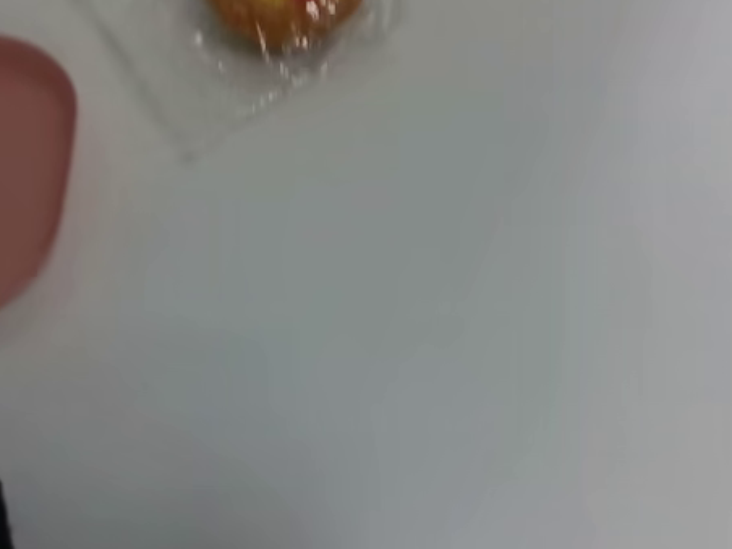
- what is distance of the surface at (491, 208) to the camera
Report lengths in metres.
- It's roughly 0.408 metres from the lens.
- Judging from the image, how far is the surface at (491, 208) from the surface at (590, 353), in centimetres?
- It comes to 7.5 centimetres.
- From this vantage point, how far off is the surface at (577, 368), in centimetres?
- Looks like 37.2 centimetres.
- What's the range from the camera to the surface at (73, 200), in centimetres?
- Approximately 40.2 centimetres.
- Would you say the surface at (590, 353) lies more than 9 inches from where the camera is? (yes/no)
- yes
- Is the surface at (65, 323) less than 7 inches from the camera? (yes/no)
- no
